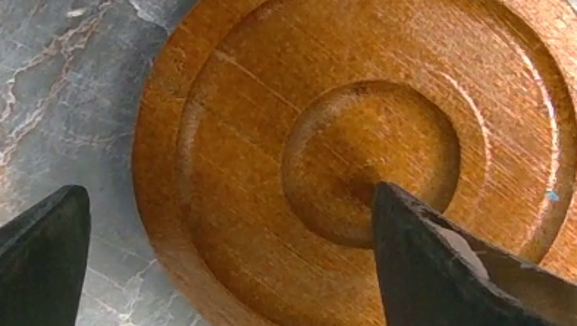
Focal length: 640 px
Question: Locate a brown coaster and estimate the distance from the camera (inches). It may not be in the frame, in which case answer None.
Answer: x=378, y=60, 5.6 inches

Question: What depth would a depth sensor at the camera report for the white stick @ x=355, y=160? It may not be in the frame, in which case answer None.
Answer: None

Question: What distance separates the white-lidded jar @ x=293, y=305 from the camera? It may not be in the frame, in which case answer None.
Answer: None

